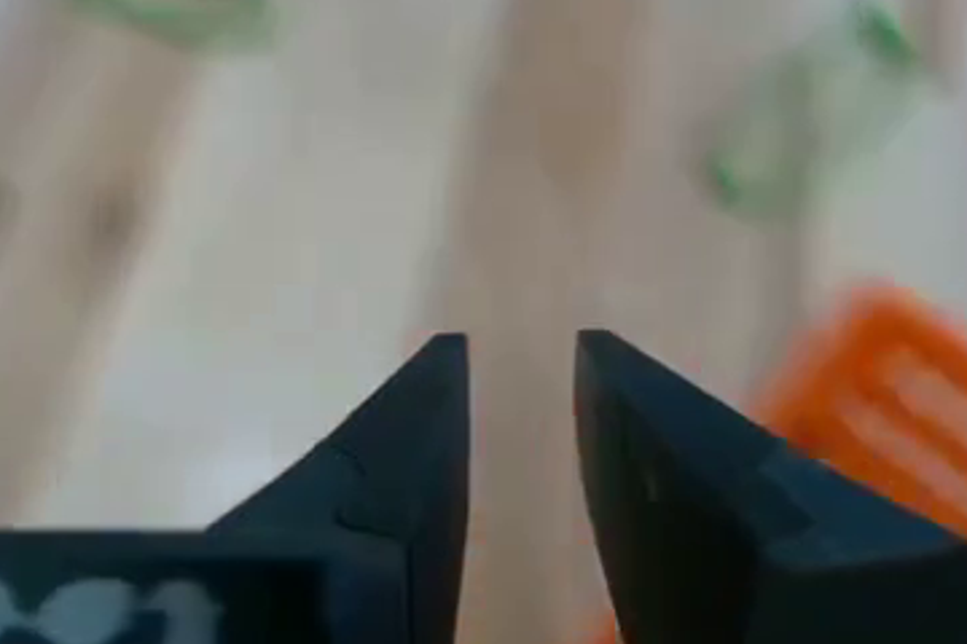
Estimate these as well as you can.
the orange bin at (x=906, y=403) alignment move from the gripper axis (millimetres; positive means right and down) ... 87, 44
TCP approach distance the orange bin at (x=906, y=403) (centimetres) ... 6.3
